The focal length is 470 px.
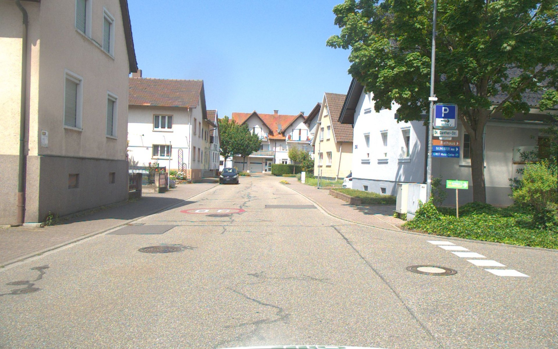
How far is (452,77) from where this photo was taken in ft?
55.2

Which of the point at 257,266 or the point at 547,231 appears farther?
the point at 547,231

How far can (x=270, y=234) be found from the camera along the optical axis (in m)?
11.1

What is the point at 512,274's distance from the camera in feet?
23.6

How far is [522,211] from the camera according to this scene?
44.6 ft

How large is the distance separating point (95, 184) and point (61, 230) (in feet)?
14.4

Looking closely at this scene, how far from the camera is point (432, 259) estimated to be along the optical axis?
8.20 m

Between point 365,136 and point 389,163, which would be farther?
point 365,136

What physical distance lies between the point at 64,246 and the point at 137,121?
108ft

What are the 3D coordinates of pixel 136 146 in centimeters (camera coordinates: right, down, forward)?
(-1279, -208, 4073)

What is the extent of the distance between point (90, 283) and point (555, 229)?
1007 cm

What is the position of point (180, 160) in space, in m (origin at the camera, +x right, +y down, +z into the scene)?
(-8.91, -0.96, 40.77)

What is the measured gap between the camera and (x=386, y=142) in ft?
80.1

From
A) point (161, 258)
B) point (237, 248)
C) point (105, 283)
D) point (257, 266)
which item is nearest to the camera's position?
point (105, 283)

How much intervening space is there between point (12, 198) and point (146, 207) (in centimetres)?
671

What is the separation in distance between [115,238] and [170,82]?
35797 mm

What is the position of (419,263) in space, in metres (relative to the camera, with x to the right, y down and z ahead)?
(2.31, 1.48, 7.98)

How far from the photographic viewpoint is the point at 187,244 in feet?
31.7

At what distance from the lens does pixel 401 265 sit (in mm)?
7694

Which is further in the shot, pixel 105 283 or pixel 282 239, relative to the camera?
pixel 282 239

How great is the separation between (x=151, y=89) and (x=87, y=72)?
95.9 ft

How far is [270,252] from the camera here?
340 inches

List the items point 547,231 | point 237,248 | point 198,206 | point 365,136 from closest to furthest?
1. point 237,248
2. point 547,231
3. point 198,206
4. point 365,136
